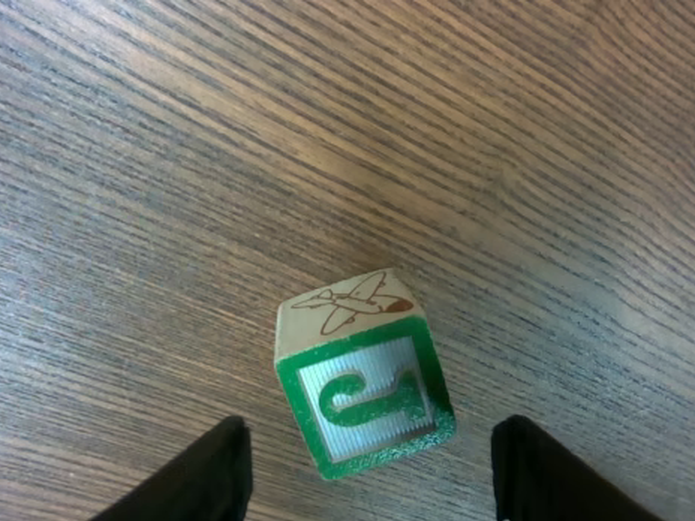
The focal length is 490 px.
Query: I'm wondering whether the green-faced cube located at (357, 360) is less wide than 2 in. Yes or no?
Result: Yes.
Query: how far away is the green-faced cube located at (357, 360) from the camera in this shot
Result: Its depth is about 0.090 m.
